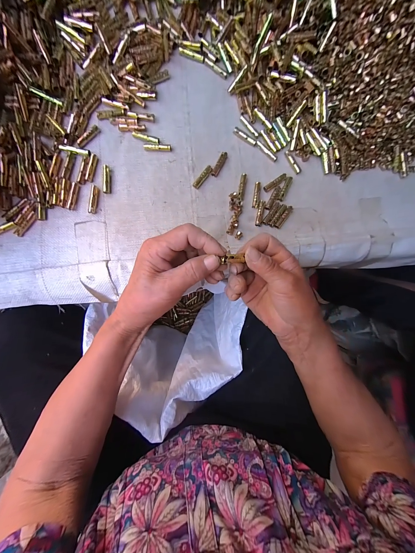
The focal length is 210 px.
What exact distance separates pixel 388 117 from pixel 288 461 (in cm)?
48.5

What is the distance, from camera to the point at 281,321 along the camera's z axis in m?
0.233

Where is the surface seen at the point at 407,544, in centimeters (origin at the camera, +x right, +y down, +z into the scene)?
(16.3, 21.8, 16.8)

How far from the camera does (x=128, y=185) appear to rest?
1.009ft

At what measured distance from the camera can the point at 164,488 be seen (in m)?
0.209

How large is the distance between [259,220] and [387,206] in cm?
22.0

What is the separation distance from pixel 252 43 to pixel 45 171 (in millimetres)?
356

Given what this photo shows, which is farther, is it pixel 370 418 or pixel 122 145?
pixel 122 145

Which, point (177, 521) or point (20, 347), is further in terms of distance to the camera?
point (20, 347)

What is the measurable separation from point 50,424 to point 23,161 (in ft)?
1.081

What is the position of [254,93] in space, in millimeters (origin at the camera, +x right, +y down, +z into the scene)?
(73, -288, 325)

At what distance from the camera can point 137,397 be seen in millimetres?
317

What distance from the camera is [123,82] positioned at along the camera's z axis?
1.007 ft

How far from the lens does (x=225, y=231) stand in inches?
12.25

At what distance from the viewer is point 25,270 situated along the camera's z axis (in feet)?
0.918

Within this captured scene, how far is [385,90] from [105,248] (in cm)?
46.4

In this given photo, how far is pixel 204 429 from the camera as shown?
1.016 ft

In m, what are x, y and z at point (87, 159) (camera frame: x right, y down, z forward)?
(-0.174, -0.170, 0.300)

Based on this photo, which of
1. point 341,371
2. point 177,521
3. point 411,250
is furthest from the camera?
point 411,250

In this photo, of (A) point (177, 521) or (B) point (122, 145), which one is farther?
(B) point (122, 145)

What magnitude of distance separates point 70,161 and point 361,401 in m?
0.503

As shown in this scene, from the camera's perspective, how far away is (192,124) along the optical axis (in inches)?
12.64

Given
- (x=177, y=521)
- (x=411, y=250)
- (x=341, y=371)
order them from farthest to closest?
(x=411, y=250) > (x=341, y=371) > (x=177, y=521)
